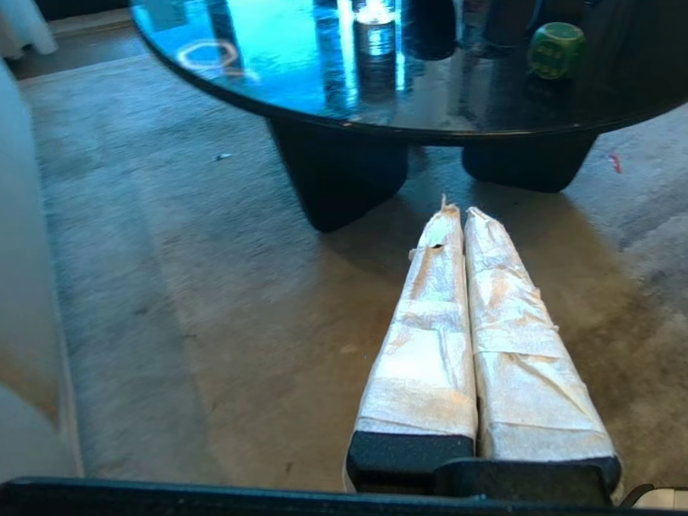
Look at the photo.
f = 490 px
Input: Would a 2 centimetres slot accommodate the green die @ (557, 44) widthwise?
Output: no
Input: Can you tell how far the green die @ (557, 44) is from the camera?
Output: approximately 55.6 centimetres
